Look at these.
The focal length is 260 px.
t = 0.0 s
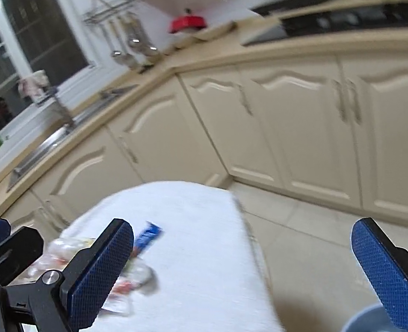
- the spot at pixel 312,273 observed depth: 0.94 meters
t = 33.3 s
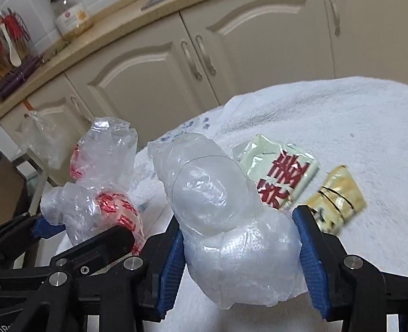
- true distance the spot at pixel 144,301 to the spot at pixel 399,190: 0.20 meters
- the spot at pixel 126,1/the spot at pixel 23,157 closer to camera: The spot at pixel 23,157
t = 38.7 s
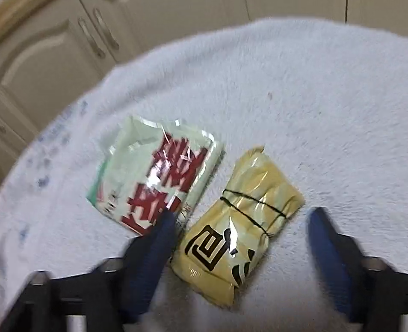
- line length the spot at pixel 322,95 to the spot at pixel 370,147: 0.05 meters
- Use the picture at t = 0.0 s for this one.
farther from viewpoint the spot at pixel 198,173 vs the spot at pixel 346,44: The spot at pixel 198,173
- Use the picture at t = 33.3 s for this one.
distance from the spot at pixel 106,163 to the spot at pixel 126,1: 1.18 meters
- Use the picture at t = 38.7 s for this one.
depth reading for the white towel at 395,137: 0.12 meters
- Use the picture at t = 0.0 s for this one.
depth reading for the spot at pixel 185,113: 1.30 meters
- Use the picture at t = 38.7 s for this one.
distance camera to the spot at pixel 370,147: 0.13 meters
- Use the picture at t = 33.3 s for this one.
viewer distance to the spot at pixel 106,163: 0.16 meters
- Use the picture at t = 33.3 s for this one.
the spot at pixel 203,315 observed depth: 0.18 meters
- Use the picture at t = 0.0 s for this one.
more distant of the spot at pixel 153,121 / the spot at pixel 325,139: The spot at pixel 153,121
